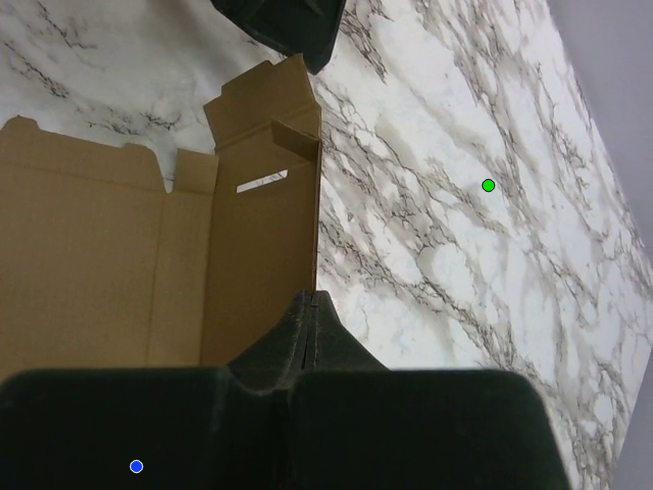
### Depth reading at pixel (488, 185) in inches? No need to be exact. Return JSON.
{"value_in": 15}

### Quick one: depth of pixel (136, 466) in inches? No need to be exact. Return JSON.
{"value_in": 1}

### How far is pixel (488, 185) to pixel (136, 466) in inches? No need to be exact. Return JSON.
{"value_in": 16}

